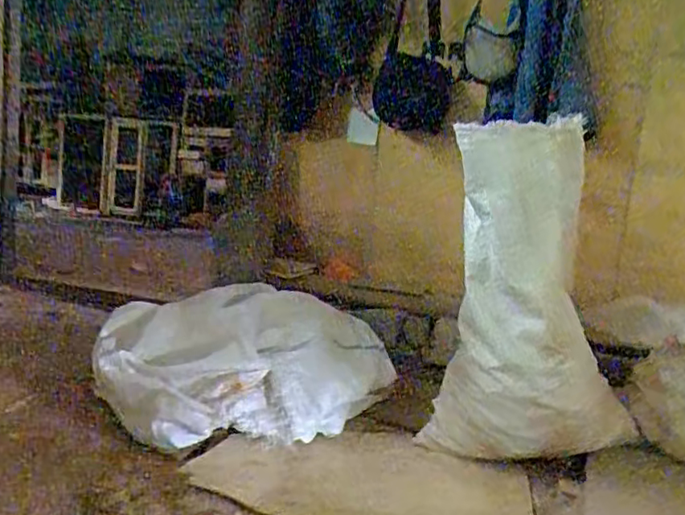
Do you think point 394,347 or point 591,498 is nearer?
point 591,498

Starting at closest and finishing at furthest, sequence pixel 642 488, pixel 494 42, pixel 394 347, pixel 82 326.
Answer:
pixel 494 42, pixel 642 488, pixel 82 326, pixel 394 347

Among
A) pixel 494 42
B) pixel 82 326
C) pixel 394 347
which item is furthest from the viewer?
pixel 394 347

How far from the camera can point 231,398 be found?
133.5 centimetres

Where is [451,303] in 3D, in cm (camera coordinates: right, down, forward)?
(30.9, 13.1, 170.2)

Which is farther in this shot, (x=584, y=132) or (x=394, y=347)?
(x=394, y=347)

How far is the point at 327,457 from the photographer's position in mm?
1350

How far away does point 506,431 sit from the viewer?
4.445 ft

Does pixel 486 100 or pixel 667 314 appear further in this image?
pixel 667 314

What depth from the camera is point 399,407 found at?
1538 mm

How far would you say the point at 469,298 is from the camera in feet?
4.64

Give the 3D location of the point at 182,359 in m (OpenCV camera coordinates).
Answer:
(-0.358, 0.228, 1.343)

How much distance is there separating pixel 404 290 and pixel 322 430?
510 mm

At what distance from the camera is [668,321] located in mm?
1359

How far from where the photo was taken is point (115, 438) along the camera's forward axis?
51.58 inches

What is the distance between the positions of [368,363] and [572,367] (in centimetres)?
51.4

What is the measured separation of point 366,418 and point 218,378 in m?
0.39

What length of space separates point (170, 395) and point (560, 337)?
869 millimetres

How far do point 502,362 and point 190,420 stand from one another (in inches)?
27.81

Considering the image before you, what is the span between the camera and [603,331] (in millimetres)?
1386

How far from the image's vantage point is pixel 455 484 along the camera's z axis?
52.53 inches

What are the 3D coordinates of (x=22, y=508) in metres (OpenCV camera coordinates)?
(-0.585, 0.459, 1.094)

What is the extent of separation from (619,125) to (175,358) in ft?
3.72
